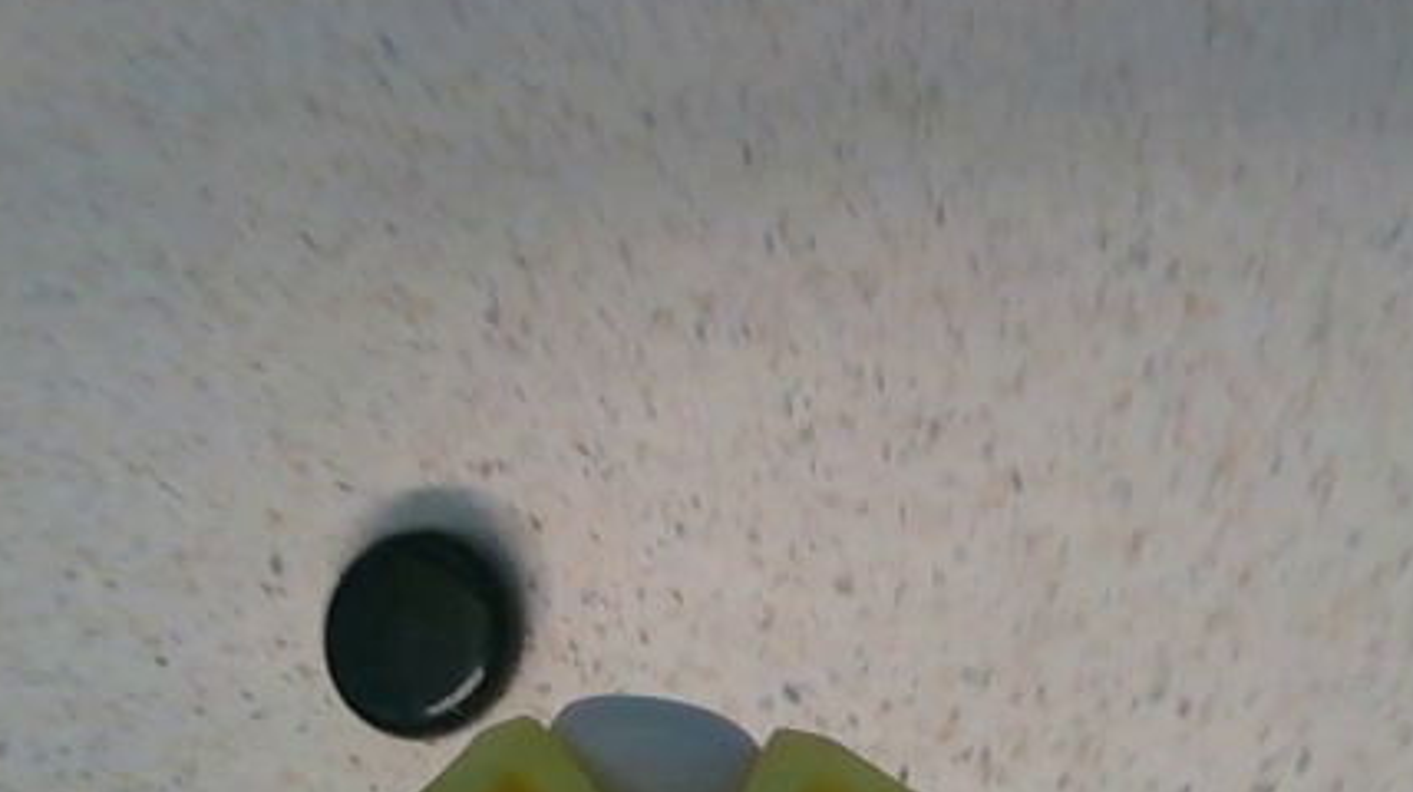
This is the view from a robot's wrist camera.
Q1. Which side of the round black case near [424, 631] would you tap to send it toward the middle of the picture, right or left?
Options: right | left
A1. left

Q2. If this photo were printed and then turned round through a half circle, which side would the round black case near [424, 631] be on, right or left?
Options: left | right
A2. right

